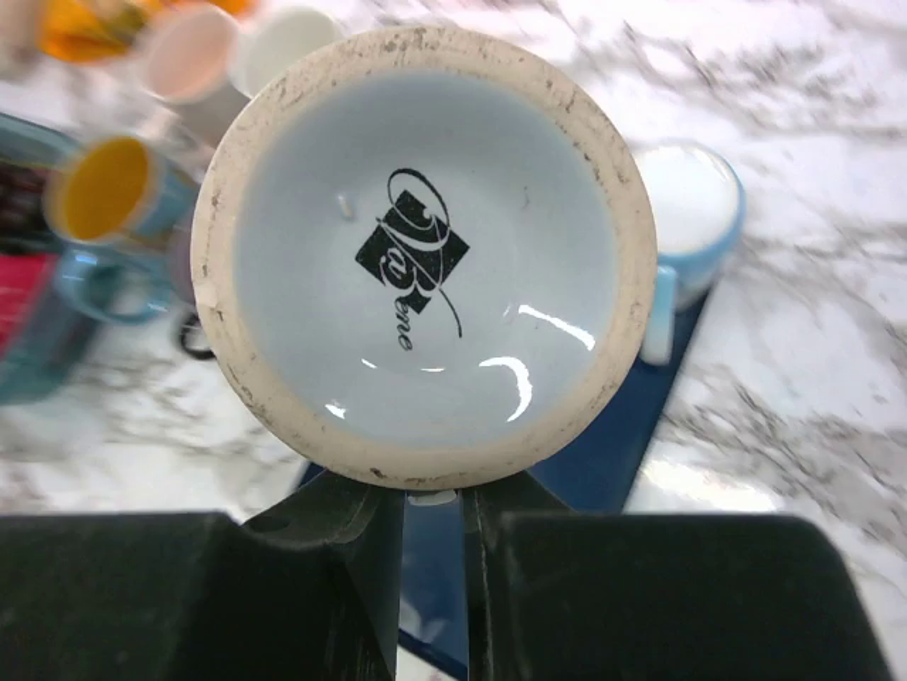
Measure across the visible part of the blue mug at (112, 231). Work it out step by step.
Real size ≈ 13.2 cm
Opposite edges: (91, 317), (135, 137)
Size in the image = √((135 - 91)² + (317 - 137)²) = 185 px
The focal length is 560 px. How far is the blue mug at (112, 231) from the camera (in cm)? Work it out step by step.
Depth = focal length · real size / size in the image = 560 · 13.2 / 185 = 40.0 cm
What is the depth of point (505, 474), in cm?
8.9
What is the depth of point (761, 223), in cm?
39.5
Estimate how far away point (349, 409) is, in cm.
8.4
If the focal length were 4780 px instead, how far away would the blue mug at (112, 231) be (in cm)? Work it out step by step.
Depth = focal length · real size / size in the image = 4780 · 13.2 / 185 = 341.1 cm
